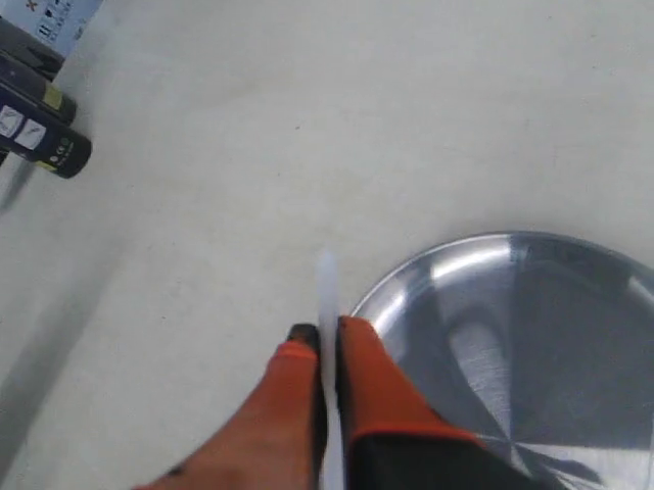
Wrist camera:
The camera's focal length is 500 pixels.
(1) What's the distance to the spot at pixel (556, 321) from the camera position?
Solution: 32.9 centimeters
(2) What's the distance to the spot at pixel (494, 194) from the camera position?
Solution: 38.9 centimeters
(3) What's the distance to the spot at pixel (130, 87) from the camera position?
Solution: 66.2 centimeters
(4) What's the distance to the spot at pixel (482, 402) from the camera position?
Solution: 33.1 centimeters
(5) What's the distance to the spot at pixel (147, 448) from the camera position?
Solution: 42.1 centimeters
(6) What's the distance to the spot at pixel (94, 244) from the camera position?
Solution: 56.4 centimeters
